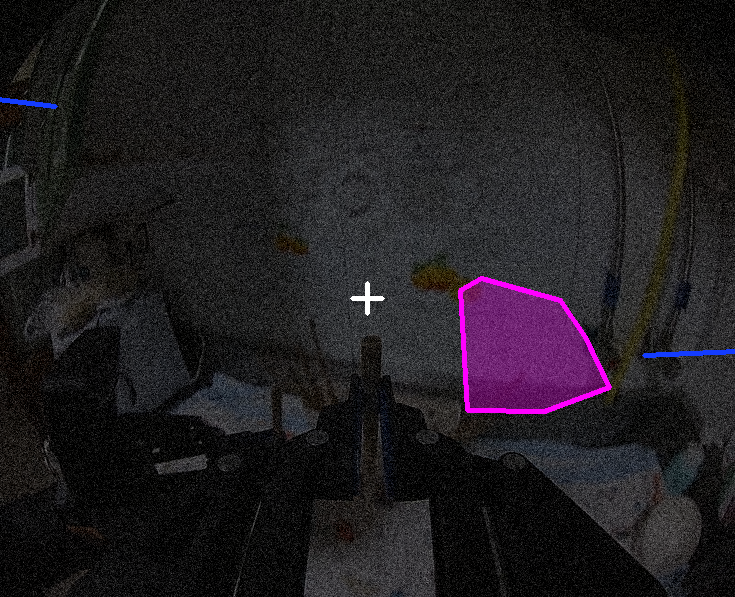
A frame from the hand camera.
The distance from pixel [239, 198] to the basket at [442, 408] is 464 millimetres.
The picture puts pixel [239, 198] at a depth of 435 millimetres.
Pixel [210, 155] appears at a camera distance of 283 millimetres.
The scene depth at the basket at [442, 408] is 331 millimetres.
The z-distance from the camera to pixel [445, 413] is 330 millimetres.
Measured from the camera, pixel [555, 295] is 319 millimetres away.
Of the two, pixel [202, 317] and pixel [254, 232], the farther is pixel [202, 317].
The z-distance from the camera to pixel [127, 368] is 423 millimetres.
